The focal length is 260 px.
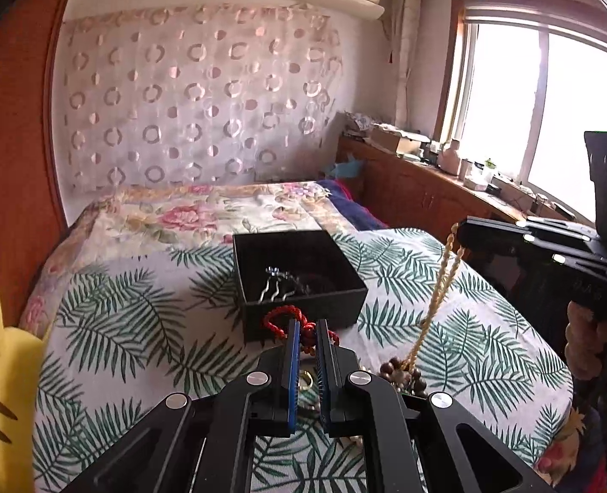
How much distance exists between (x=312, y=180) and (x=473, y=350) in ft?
7.183

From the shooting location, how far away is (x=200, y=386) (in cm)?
20.0

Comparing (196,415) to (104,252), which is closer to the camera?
(196,415)

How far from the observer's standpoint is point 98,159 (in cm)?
147.1

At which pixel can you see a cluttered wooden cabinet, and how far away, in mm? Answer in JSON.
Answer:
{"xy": [415, 181], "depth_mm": 1556}

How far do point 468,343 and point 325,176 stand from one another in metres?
1.970

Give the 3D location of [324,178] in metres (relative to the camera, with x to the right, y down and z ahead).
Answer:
(0.168, -0.555, 2.082)

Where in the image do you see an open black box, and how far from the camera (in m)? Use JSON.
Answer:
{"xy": [262, 245], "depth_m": 0.334}

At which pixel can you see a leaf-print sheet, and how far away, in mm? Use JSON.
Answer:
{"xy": [138, 313], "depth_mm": 257}

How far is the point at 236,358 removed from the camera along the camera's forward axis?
234 mm

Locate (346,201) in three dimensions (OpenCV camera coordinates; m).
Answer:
(0.235, -0.247, 1.400)

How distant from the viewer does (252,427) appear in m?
0.063

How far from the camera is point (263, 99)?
5.933 ft

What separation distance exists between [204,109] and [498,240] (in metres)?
2.053

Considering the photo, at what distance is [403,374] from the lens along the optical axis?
20.2 centimetres

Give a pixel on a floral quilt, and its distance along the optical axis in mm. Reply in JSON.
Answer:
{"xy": [189, 215], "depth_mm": 1076}

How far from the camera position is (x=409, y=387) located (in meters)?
0.200

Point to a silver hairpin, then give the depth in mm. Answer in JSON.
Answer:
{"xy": [273, 271], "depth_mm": 312}

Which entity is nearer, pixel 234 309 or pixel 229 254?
pixel 234 309

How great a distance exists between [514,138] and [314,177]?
1.728m

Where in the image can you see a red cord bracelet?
(278, 315)

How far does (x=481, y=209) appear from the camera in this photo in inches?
45.14

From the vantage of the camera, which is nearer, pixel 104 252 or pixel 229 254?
pixel 229 254
